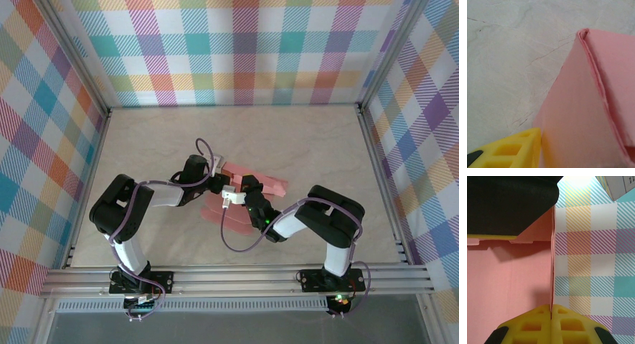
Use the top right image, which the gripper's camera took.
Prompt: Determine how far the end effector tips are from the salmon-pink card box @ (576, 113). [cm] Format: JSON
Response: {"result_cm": 4.2}

